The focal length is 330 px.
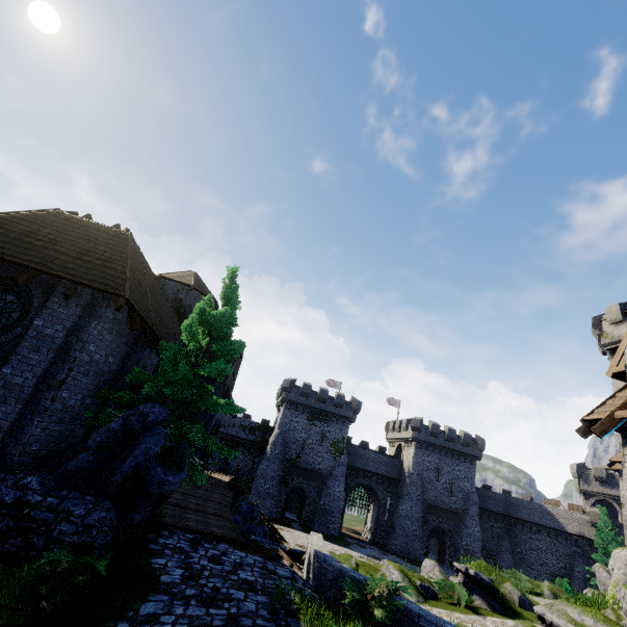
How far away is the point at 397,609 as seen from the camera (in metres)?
7.40

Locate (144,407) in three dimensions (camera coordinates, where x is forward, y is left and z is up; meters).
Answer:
(10.28, 5.19, -2.88)

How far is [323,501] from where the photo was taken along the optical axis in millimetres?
43019

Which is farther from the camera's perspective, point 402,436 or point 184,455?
point 402,436

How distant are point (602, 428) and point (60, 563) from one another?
975cm

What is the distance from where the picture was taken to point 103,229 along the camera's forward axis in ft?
42.9

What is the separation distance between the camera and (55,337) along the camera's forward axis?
9.90 m

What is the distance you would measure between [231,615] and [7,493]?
21.0 ft

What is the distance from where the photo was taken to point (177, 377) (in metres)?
11.7

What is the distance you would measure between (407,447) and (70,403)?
48798 millimetres

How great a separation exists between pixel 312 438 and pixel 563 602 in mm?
35731

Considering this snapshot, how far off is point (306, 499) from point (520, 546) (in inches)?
1195

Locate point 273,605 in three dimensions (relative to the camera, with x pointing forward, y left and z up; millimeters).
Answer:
(7074, 826, -6155)

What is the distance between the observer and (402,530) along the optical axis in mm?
43566

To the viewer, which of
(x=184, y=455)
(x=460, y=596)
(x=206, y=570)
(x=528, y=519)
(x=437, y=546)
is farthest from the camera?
(x=437, y=546)

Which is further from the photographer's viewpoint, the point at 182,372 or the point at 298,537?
the point at 298,537

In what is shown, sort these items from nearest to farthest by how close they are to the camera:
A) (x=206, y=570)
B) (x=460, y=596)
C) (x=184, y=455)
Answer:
(x=206, y=570)
(x=184, y=455)
(x=460, y=596)

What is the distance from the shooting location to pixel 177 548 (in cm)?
877

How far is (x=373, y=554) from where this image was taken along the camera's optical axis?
37.2 metres

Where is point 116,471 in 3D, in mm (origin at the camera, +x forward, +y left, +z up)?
(8885, 5188, -4185)

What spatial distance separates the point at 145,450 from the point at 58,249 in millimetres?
7475

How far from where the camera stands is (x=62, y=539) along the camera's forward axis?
26.4 ft

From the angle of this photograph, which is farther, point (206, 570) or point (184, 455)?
point (184, 455)
